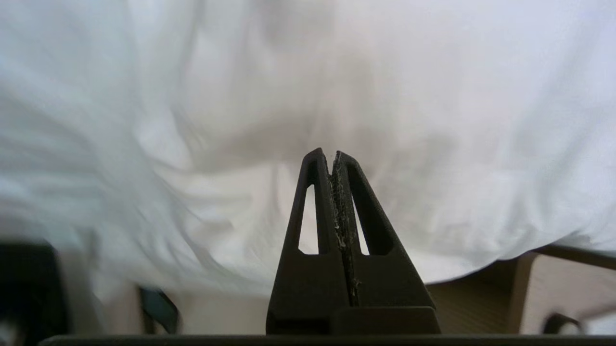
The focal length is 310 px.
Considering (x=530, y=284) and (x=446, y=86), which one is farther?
(x=530, y=284)

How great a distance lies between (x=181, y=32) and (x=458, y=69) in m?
0.134

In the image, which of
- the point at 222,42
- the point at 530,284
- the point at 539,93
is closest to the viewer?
the point at 222,42

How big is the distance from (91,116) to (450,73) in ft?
0.627

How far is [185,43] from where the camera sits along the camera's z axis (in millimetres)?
146

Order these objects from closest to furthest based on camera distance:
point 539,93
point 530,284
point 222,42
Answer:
point 222,42 → point 539,93 → point 530,284

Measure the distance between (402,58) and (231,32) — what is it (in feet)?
0.254

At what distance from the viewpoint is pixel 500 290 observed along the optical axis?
46.3 centimetres

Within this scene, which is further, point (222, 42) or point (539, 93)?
point (539, 93)

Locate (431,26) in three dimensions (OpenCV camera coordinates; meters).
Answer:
(0.055, -0.068, 0.141)

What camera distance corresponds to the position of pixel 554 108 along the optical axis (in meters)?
0.182

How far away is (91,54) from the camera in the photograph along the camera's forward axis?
14.9cm

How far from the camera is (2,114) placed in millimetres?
170

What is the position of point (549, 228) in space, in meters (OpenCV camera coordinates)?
(0.217, 0.050, 0.279)

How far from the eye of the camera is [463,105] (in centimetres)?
16.0

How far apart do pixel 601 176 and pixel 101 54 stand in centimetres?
34.5

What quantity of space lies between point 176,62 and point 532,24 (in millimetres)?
181

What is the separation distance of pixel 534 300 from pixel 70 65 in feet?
1.782

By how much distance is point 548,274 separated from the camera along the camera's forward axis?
0.424 metres

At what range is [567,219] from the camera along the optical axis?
0.271 meters

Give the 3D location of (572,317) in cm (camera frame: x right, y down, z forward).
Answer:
(37.1, 20.4, 43.5)

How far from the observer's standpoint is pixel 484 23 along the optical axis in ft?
0.492

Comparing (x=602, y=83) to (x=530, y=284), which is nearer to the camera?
(x=602, y=83)
